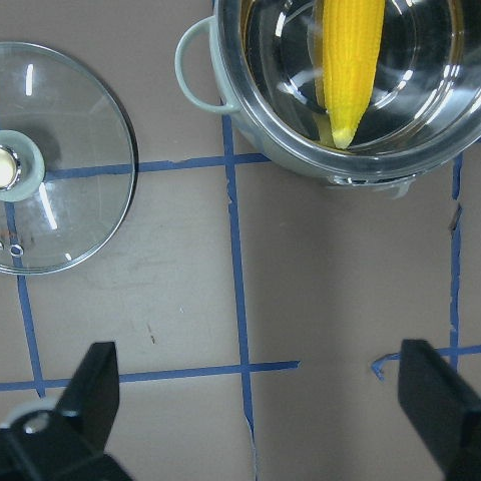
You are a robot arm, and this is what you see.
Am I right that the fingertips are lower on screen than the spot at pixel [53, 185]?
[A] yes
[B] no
[A] yes
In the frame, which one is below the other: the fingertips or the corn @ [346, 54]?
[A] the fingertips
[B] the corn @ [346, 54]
[A] the fingertips
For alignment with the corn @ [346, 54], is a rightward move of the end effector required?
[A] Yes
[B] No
[A] Yes
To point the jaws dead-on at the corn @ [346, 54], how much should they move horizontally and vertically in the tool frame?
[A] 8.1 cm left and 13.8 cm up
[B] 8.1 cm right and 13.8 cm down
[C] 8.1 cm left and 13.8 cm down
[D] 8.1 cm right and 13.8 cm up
[D] 8.1 cm right and 13.8 cm up
